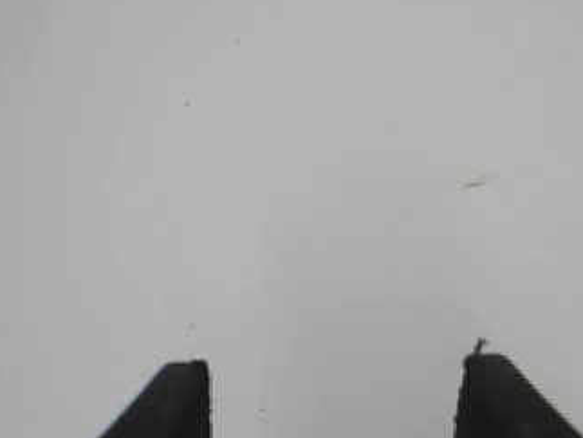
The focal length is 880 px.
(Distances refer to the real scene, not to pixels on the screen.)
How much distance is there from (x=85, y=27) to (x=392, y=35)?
0.15 meters

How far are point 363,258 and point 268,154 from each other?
67mm

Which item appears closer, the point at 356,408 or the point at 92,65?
the point at 356,408

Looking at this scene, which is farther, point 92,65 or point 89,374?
point 92,65

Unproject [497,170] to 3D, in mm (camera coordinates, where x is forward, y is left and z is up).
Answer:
(379, -89, 21)

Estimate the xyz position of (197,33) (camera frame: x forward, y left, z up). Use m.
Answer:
(0.431, 0.045, 0.089)

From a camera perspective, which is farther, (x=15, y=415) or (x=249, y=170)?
(x=249, y=170)

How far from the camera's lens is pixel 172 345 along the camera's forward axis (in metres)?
0.34

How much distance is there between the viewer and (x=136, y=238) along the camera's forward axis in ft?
1.22

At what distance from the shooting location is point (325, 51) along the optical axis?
0.42 metres

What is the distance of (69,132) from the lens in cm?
40.4

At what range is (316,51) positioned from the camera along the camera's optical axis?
0.42 meters

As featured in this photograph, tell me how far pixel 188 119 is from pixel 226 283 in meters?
0.09

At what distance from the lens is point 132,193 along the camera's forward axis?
0.38 metres

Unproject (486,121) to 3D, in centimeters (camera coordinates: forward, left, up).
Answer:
(39.3, -8.7, 4.4)

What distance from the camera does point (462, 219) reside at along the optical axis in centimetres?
36.7

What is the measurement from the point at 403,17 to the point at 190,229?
5.95 inches

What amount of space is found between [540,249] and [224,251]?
13.0 cm

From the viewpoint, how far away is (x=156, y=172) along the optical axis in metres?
0.39

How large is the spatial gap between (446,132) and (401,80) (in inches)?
1.42

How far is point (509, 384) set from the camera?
106mm
